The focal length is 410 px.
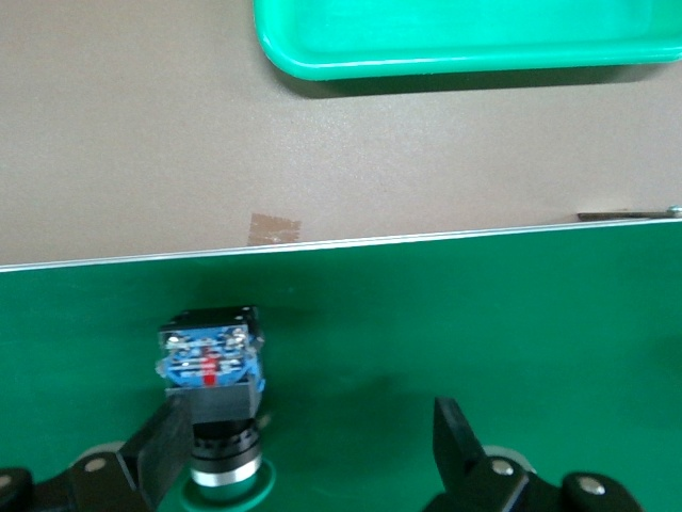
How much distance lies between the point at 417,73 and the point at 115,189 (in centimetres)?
18.3

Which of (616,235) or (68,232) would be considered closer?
(616,235)

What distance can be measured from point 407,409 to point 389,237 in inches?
4.06

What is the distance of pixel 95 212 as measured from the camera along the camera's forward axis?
9.43 inches

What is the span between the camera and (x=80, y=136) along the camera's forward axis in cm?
23.4

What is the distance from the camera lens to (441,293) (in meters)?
0.18

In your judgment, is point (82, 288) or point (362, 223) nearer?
point (82, 288)

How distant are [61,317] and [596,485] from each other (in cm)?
19.8

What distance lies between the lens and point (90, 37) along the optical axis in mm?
229

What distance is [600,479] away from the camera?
9.6cm

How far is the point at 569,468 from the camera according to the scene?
0.650 ft

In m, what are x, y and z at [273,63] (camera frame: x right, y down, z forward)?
(-0.040, -0.112, 0.236)

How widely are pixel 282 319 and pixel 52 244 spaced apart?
0.523ft

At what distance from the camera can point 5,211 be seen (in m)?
0.24

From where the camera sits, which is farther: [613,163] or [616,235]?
[613,163]

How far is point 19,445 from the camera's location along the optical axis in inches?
7.07

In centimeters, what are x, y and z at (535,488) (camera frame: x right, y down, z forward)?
(4.8, 5.7, 10.2)

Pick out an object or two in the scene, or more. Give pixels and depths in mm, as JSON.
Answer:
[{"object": "green-capped button", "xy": [209, 369], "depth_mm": 153}, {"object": "green tray", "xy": [458, 44], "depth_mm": 240}]
